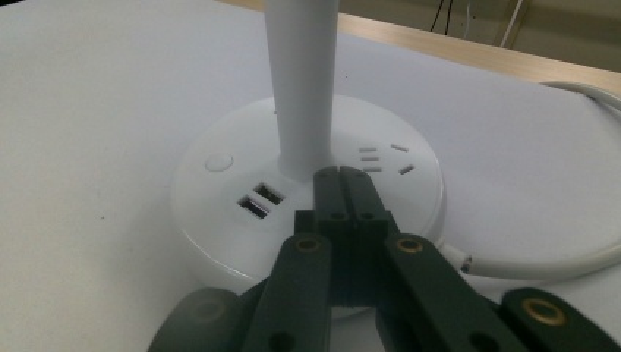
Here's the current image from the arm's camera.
Input: Find a round button. Give the pixel, then the depth in inches. Answer null if you can't see it.
Output: (218, 163), 5.4 in
Input: How far is the stem at pixel (299, 81) away from pixel (173, 292)? Tell me briefly. Answer null if you can't see it.
Output: About 3.8 in apart.
